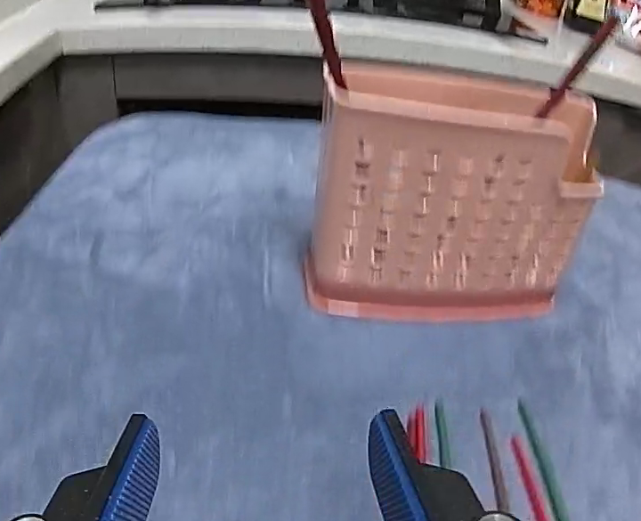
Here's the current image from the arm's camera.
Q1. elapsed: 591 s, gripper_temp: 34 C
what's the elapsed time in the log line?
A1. The elapsed time is 591 s.

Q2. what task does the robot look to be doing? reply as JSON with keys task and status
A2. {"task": "probably picking up thin sticks and putting them in the pink holder", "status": "some sticks are in the holder, others are still on the blue surface"}

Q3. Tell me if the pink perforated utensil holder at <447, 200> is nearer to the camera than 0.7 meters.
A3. yes

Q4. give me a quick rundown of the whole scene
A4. A pink slotted holder with a couple of dark red sticks in it stands on a blue cloth-covered surface. Several thin red, green and brownish sticks lie near the gripper's two blue-padded fingers at the bottom. Behind is a pale countertop with grey cabinets below and some bottles or jars at the top right.

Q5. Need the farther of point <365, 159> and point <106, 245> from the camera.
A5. point <106, 245>

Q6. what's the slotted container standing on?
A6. It's standing on a blue cloth-like surface.

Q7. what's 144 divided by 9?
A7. 144 divided by 9 is 16.

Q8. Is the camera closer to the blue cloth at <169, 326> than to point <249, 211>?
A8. yes

